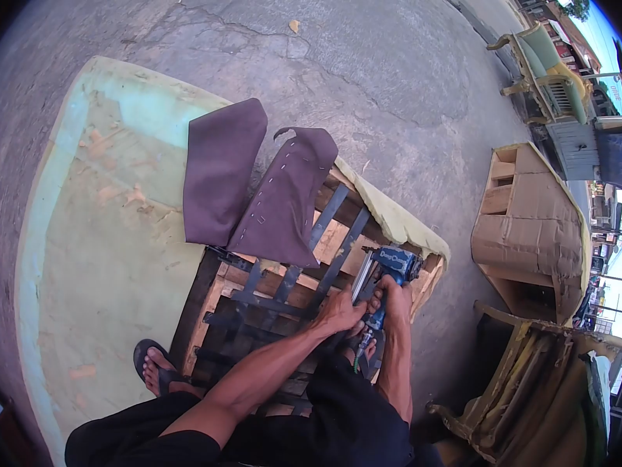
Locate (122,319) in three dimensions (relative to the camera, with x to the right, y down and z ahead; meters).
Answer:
(-0.422, 0.188, 0.383)

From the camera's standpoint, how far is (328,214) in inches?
20.38

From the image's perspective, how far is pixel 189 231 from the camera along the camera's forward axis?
1.314 ft

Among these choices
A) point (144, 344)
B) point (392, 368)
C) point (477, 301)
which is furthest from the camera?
point (477, 301)

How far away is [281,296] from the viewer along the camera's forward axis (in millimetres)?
521

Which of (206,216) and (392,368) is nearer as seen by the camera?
(392,368)

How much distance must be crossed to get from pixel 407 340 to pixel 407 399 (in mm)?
113

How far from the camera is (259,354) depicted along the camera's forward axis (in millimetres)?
348

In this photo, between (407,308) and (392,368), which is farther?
(407,308)

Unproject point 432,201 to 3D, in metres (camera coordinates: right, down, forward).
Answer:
(0.469, -0.125, 0.833)

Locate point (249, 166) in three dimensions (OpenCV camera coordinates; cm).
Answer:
(-12.4, -13.5, 45.7)

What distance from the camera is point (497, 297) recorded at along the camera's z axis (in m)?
1.059

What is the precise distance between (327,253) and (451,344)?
0.882 metres

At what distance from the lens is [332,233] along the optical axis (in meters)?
0.533

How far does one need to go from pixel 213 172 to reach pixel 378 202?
348 millimetres

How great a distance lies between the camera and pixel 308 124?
0.672 m

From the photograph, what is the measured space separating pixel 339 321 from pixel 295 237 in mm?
196

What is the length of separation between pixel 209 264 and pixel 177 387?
1.079ft

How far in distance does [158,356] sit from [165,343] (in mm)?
37

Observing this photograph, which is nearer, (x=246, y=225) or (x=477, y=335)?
(x=246, y=225)

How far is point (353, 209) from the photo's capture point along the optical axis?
631 millimetres

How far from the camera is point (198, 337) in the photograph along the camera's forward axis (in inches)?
17.99

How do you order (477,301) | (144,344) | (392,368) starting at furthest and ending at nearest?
(477,301), (144,344), (392,368)
